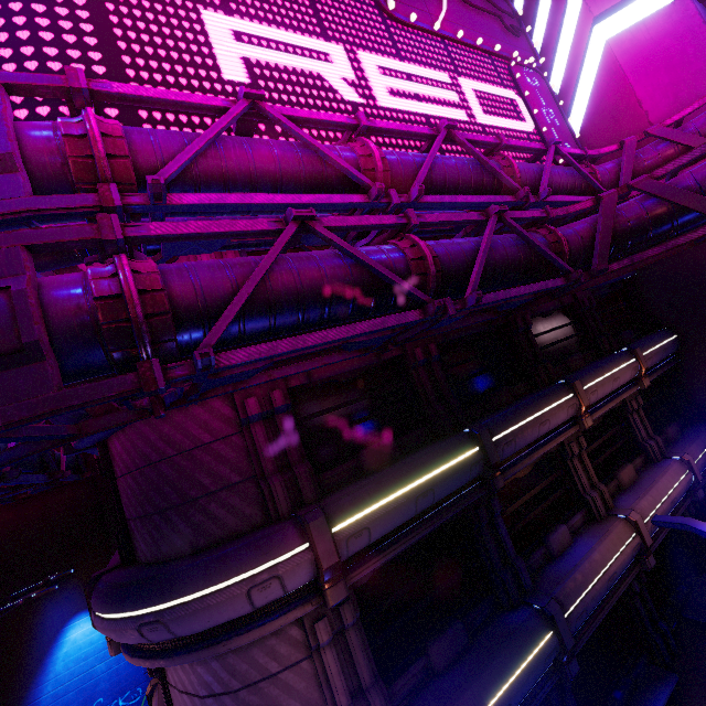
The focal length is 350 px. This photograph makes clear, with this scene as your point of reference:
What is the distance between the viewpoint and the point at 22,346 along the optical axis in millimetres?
3729

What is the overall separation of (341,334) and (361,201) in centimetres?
312

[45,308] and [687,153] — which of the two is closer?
[45,308]

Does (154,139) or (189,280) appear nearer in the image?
(189,280)

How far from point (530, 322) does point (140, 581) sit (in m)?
13.6

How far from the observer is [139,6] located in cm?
765

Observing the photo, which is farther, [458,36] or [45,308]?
[458,36]

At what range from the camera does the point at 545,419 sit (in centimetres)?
1087

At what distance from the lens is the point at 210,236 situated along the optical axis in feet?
16.6

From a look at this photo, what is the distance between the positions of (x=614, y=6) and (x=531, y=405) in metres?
20.3

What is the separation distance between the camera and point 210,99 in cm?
604

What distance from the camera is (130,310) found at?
166 inches

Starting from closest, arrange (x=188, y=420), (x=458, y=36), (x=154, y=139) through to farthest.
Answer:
1. (x=154, y=139)
2. (x=188, y=420)
3. (x=458, y=36)

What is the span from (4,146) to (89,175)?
0.87m

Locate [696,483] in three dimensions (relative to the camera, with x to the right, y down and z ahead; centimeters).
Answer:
(1349, 513, 1386)

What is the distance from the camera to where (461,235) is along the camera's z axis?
894cm

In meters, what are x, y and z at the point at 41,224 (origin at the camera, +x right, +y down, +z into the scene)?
(-4.76, -1.96, 5.39)

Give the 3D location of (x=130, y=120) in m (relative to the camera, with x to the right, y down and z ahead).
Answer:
(-4.29, -4.48, 6.81)

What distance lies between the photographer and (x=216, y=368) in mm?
4477

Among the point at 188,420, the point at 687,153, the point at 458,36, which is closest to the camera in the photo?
the point at 188,420

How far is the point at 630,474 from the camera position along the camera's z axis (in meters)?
13.6

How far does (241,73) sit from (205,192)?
4577 millimetres

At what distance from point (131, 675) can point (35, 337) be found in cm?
1947
